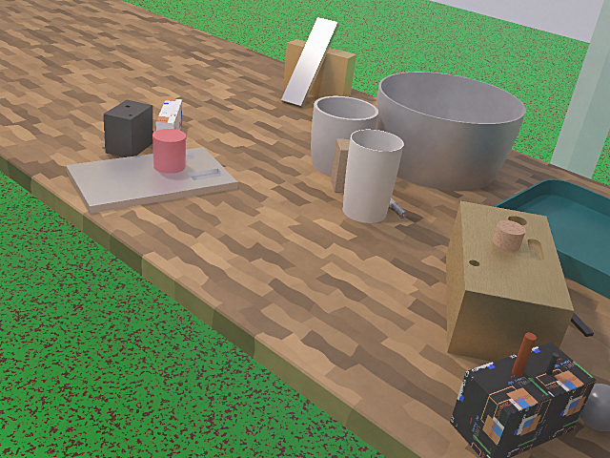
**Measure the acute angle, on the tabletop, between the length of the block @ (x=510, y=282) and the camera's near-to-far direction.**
7 degrees

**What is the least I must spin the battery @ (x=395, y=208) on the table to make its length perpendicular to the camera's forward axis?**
66 degrees

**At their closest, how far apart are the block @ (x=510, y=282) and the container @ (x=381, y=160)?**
9.7 cm

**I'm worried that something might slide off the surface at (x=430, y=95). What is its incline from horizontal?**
84 degrees

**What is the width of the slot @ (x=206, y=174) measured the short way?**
2.3 cm

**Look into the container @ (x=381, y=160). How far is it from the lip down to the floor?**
9.7 cm

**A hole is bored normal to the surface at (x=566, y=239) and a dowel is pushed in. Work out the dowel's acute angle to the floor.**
90 degrees

